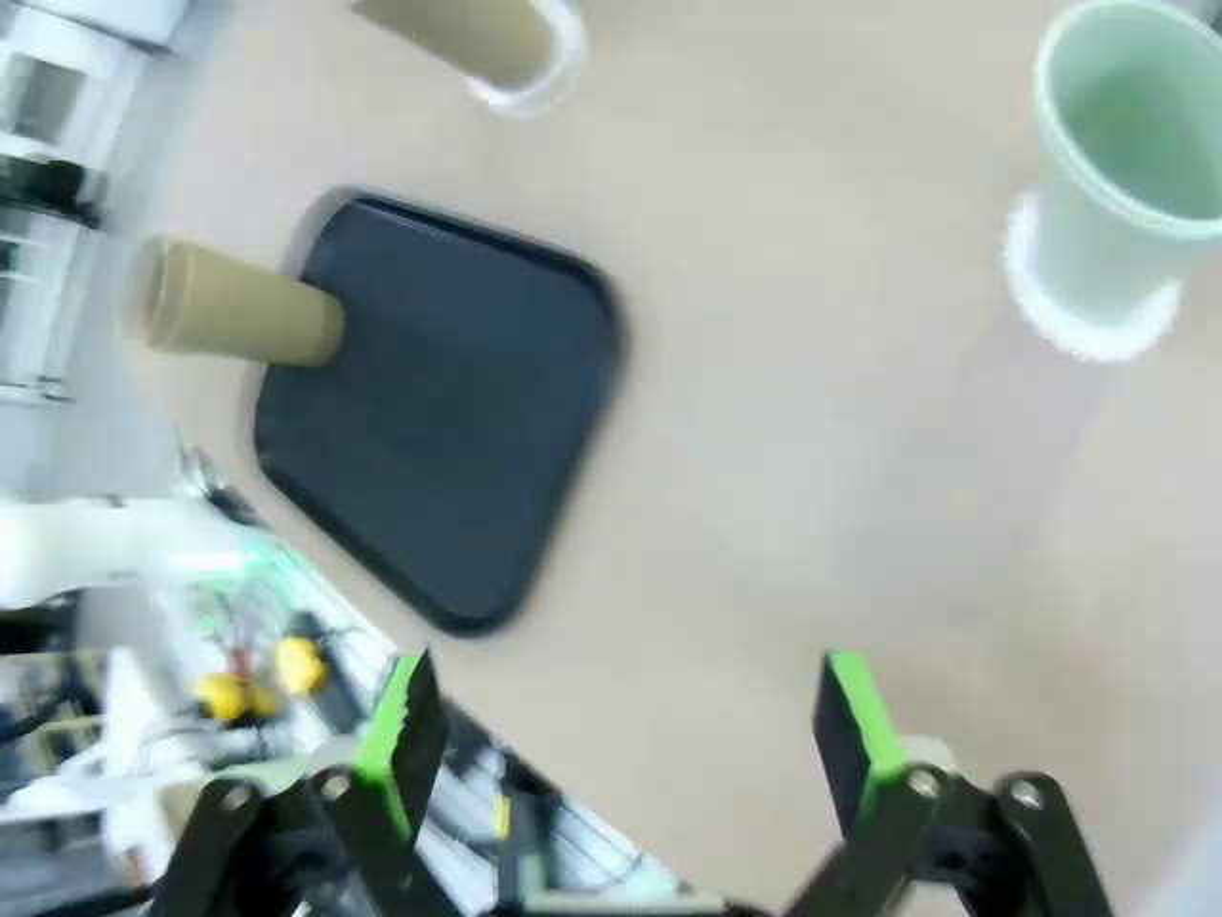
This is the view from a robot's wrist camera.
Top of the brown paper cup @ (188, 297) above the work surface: 15.6 cm.
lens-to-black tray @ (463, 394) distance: 46.2 cm.
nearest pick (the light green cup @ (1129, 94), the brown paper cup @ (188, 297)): The light green cup.
